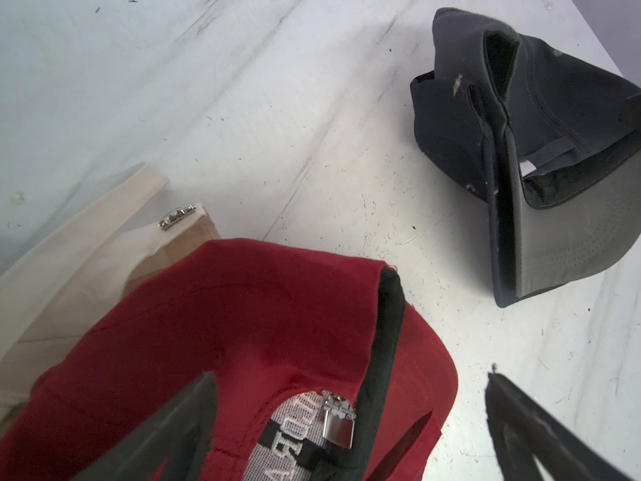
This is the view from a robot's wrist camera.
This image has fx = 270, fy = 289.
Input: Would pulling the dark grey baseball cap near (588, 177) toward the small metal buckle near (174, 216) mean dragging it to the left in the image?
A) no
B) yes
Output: B) yes
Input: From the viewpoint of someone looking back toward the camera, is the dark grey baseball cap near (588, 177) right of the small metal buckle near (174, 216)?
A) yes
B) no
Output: B) no
